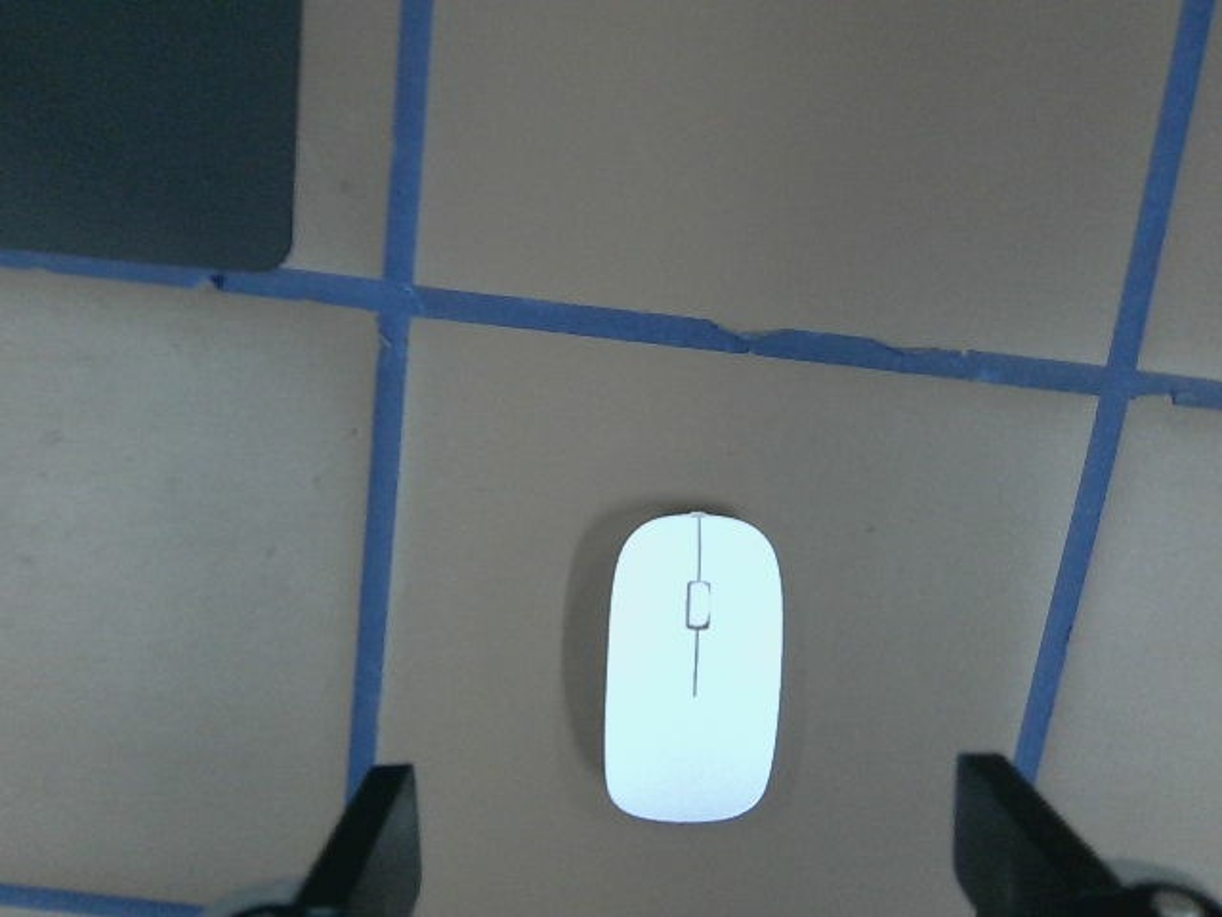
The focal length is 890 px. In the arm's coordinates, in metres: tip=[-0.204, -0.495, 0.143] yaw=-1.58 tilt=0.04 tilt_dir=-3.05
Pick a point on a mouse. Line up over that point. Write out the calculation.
Mouse: pixel (697, 616)
Spot straight below the gripper: (650, 572)
Error right in the image ≈ 0.015 m
Error up in the image ≈ -0.015 m
Image right, in the arm's axes = (cos(yaw), sin(yaw)) = (cos(-1.58), sin(-1.58)) = (-0.009, -1.000)
Image up, in the arm's axes = (-sin(yaw), cos(yaw)) = (1.000, -0.009)
Move = error right × image right + error up × image up = 0.015 × (-0.009, -1.000) + (-0.015) × (1.000, -0.009) = (-0.015, -0.015) m
Target = tip + move = (-0.204, -0.495) + (-0.015, -0.015) = (-0.219, -0.510) m
Distance to move = √((-0.015)² + (-0.015)²) = 0.021 m
Lined up to begin with (within 0.02 m)? 0.021 ≥ 0.02, so no
